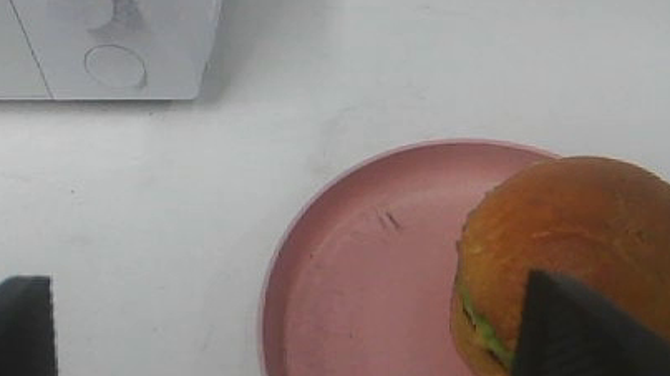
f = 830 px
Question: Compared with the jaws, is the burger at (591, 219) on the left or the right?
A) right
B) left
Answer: A)

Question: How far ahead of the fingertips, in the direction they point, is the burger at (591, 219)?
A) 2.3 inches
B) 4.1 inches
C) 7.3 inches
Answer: C)

